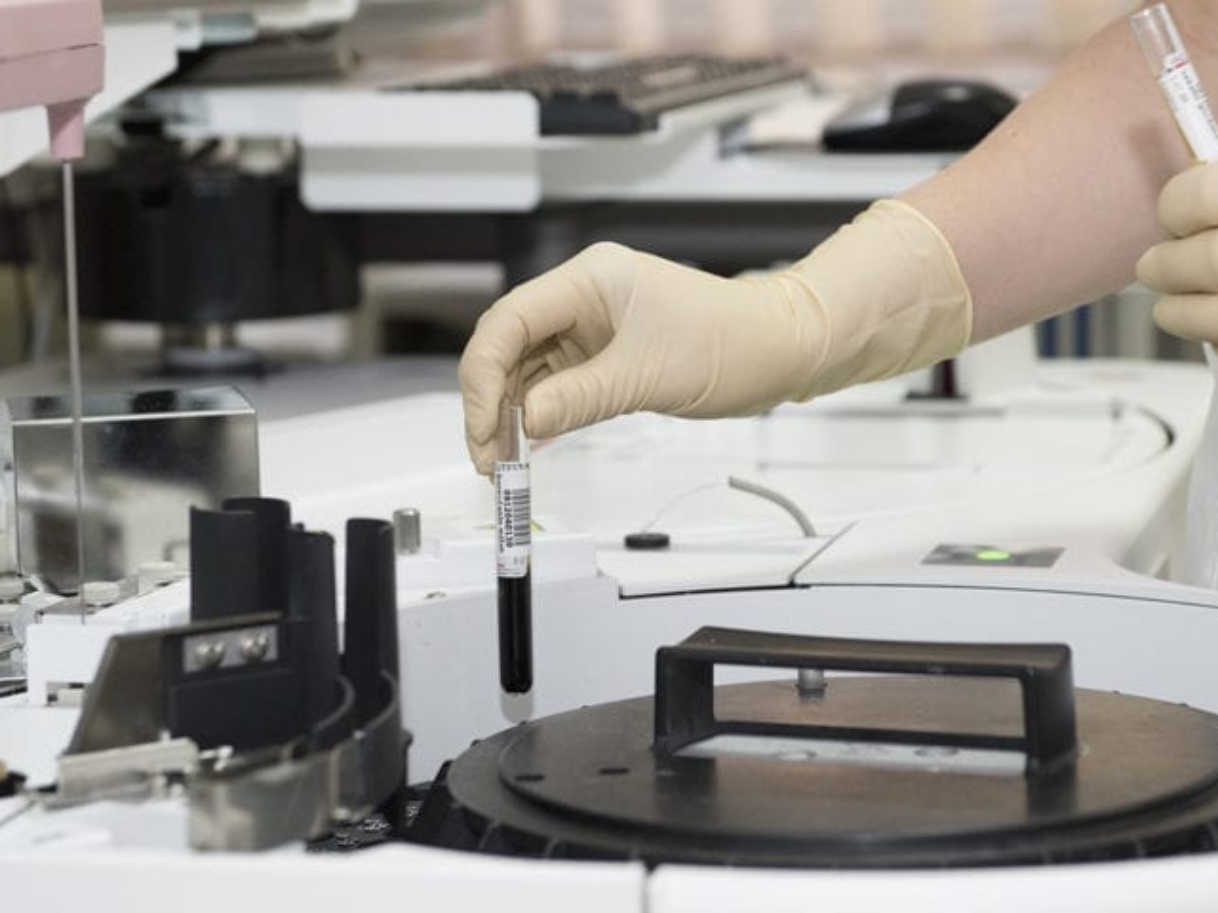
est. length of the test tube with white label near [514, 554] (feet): 0.4
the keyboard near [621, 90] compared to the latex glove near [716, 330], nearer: latex glove
